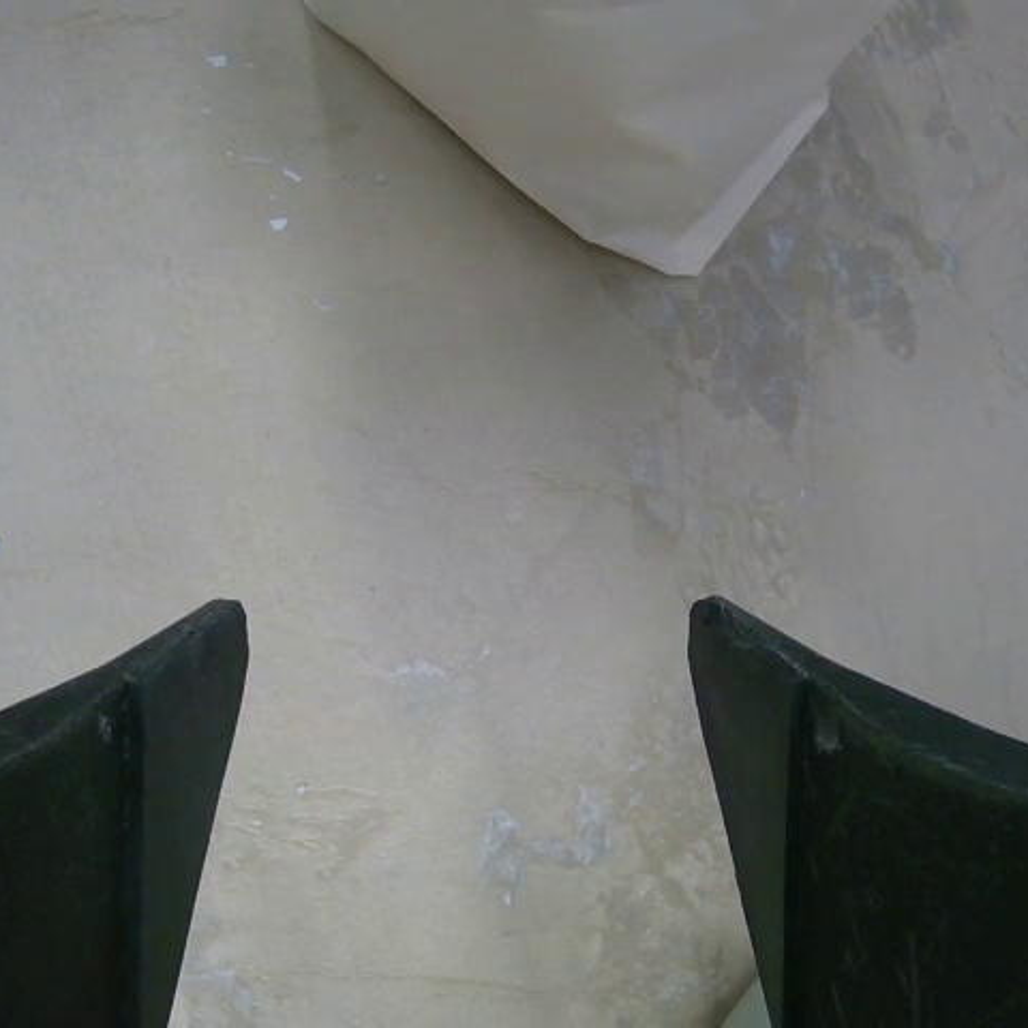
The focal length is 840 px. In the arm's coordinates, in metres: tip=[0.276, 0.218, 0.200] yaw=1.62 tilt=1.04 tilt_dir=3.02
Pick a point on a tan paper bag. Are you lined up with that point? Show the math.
Tan paper bag: at (641, 116)
Going straight down, the gripper lands at: (338, 622)
Gap right in the image ≈ 0.090 m
Gap up in the image ≈ 0.172 m
Image right, in the arm's axes = (cos(yaw), sin(yaw)) = (cos(1.62), sin(1.62)) = (-0.049, 0.999)
Image up, in the arm's axes = (-sin(yaw), cos(yaw)) = (-0.999, -0.049)
Move = gap right × image right + gap up × image up = 0.090 × (-0.049, 0.999) + 0.172 × (-0.999, -0.049) = (-0.176, 0.081) m
New position = tip + move = (0.276, 0.218) + (-0.176, 0.081) = (0.100, 0.299) m
Length of the move = √((-0.176)² + 0.081²) = 0.194 m
Lined up (within 0.02 m)? 0.194 ≥ 0.02, so no
